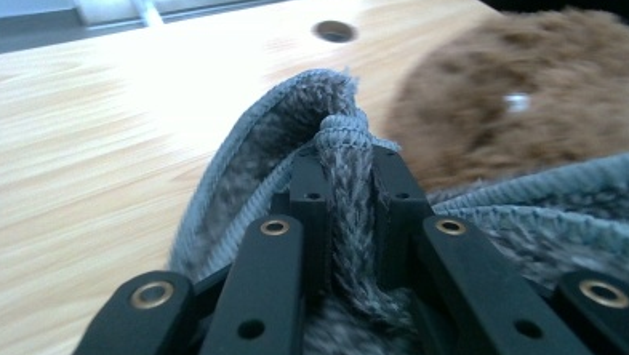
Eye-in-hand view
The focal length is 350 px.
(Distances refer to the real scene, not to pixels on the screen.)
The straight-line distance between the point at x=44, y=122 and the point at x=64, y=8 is 1.655 m.
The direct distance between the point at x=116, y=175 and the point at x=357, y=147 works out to 0.217 m.
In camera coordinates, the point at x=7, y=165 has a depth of 0.249 m.
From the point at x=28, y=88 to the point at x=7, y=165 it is 0.089 m.
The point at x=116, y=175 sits 0.251 m from the camera.
